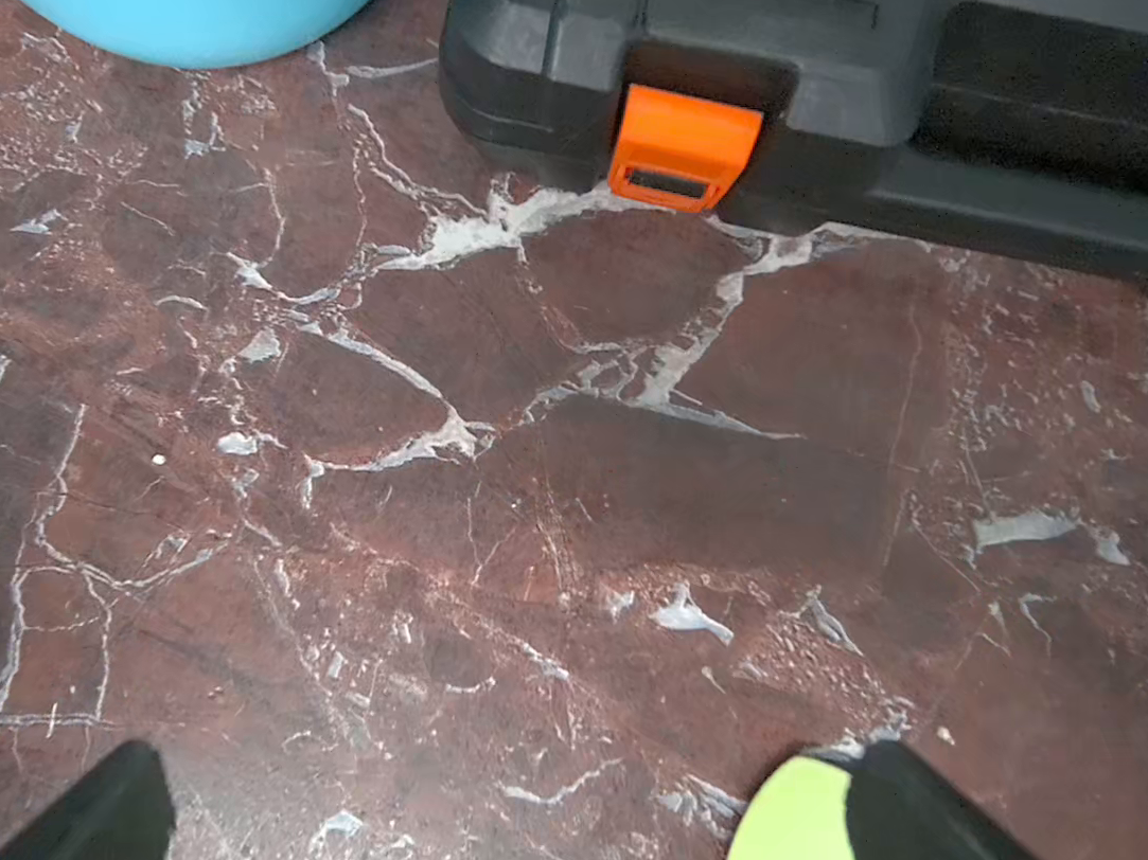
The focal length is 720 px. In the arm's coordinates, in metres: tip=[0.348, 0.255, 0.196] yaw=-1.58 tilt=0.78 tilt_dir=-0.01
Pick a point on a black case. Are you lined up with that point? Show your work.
Black case: pixel (1120, 6)
Where the gripper would land if lowered straight down: (510, 679)
Gap right in the picture ≈ 0.160 m
Gap up in the picture ≈ 0.162 m
Picture right, in the arm's axes = (cos(yaw), sin(yaw)) = (cos(-1.58), sin(-1.58)) = (-0.009, -1.000)
Picture up, in the arm's axes = (-sin(yaw), cos(yaw)) = (1.000, -0.009)
Move = gap right × picture right + gap up × picture up = 0.160 × (-0.009, -1.000) + 0.162 × (1.000, -0.009) = (0.161, -0.161) m
Target = tip + move = (0.348, 0.255) + (0.161, -0.161) = (0.509, 0.094) m
Length of the move = √(0.161² + (-0.161)²) = 0.228 m
Lined up (within 0.02 m)? 0.228 ≥ 0.02, so no
